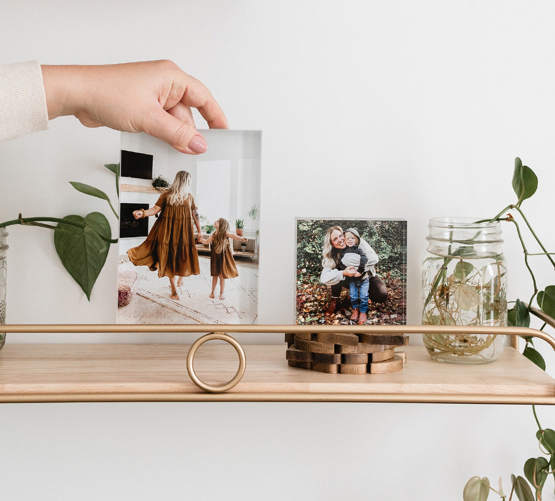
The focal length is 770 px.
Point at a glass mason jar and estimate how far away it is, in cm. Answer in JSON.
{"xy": [464, 289], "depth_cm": 68.8}
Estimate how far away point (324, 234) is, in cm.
70.5
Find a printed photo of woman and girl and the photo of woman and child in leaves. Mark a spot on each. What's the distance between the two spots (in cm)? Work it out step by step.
Printed photo of woman and girl: at (192, 233), depth ≈ 70.5 cm
Photo of woman and child in leaves: at (350, 271), depth ≈ 70.1 cm
Gap across the image ≈ 14.8 cm
Depth gap = 70.5 - 70.1 = 0.4 cm
Distance = sqrt(gap across the image^2 + depth gap^2) = sqrt(14.8^2 + 0.4^2) = 14.8 cm
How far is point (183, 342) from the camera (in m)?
0.777
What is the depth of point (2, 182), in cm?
76.8
